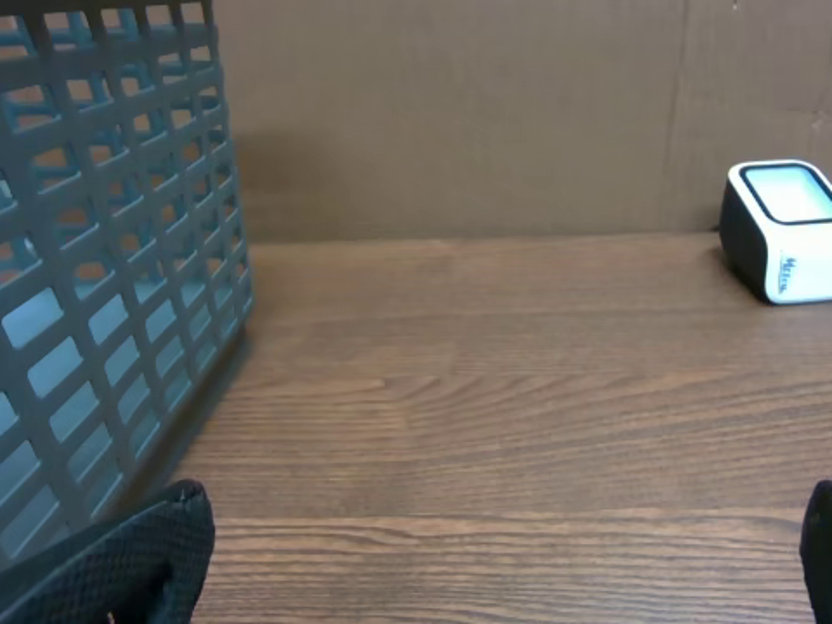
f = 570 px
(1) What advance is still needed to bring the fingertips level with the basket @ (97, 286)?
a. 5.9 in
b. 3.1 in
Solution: a
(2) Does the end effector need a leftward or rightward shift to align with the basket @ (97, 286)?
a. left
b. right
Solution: a
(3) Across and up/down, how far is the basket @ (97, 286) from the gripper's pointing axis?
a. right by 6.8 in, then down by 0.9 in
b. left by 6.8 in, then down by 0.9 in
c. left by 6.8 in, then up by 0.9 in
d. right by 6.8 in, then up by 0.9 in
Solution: b
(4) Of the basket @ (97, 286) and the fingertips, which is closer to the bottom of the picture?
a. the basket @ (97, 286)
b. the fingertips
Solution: b
